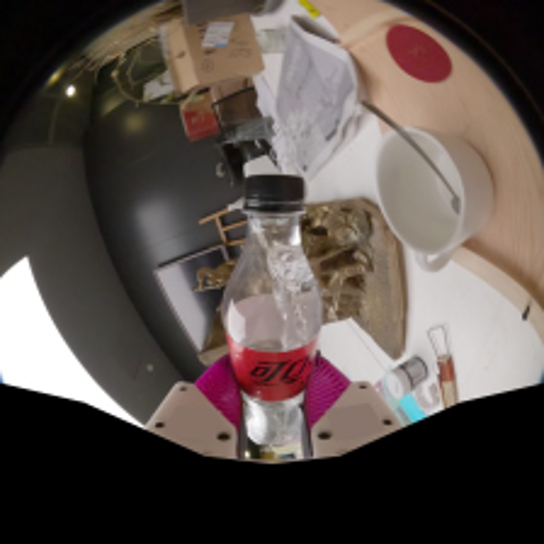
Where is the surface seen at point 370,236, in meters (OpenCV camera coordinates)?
(0.138, -0.048, 0.278)

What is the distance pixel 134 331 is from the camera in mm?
2160

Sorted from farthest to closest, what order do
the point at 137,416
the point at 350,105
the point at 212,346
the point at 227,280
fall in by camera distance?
the point at 137,416, the point at 227,280, the point at 212,346, the point at 350,105

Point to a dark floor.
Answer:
[98, 219]

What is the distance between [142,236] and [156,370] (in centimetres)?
170.9

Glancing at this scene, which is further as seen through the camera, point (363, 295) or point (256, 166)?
point (256, 166)

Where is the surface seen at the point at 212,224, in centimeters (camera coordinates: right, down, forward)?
(-64.7, -49.1, 216.1)

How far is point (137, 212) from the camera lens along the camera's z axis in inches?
77.78

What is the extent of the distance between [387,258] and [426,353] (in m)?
0.168

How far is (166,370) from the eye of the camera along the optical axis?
2.454 meters

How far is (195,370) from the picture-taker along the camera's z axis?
282.6cm

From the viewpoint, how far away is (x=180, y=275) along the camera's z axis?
223.5 centimetres

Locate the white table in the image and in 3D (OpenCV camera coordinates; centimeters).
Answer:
(365, 171), at (14.3, -15.4, 28.1)

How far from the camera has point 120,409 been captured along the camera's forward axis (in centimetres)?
132.4

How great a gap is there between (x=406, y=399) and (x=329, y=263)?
1.046ft

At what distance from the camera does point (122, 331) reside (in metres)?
1.937

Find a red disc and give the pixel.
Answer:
(418,44)

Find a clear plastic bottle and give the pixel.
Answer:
[270,304]

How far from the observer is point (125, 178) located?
1805mm

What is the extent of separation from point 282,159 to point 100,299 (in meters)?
2.335

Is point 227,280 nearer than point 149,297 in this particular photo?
Yes
